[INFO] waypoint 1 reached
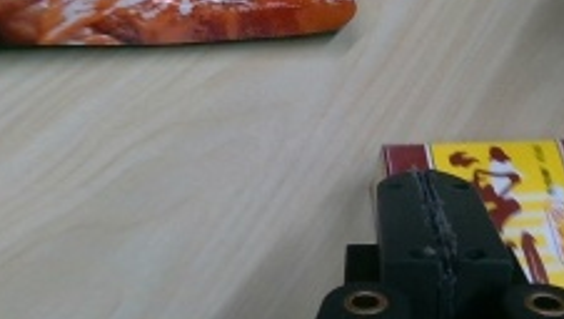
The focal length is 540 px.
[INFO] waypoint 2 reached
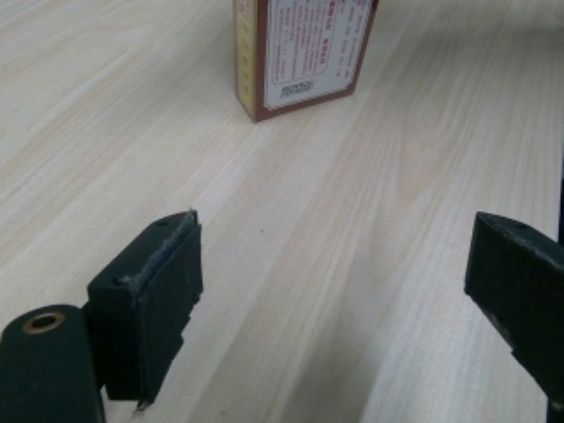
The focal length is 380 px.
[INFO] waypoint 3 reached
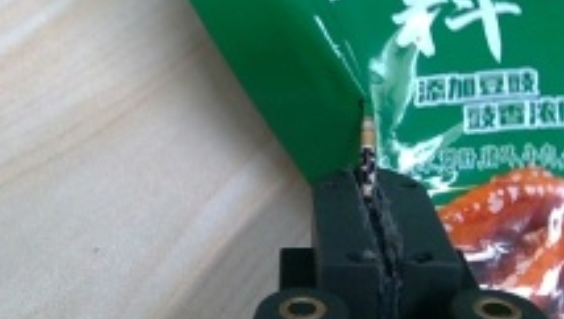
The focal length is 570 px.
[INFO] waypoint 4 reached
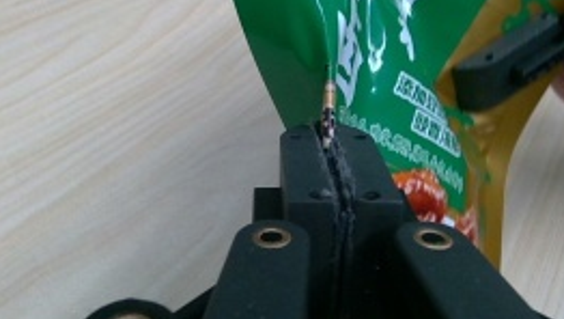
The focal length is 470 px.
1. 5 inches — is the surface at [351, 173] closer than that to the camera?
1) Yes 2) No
1
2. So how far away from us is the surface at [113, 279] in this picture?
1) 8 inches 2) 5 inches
1
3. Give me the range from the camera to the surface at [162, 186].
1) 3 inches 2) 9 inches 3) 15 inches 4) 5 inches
2
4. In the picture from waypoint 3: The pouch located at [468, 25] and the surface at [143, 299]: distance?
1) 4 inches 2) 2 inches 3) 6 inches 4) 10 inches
1
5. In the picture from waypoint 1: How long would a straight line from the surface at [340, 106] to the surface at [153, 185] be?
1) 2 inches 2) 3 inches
1
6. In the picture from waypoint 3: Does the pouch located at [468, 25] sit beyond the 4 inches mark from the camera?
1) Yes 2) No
1
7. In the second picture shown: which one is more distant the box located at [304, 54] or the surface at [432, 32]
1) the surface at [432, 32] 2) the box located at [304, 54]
1
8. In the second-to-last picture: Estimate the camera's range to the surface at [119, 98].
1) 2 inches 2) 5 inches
2
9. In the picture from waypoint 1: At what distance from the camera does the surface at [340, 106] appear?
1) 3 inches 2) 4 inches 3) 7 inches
3
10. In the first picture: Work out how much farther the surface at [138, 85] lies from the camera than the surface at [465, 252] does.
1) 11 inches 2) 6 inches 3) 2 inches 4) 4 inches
4
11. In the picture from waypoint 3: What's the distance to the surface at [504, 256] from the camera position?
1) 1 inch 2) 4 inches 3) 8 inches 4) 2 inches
2
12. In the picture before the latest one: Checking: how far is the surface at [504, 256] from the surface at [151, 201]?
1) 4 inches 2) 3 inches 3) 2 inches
2
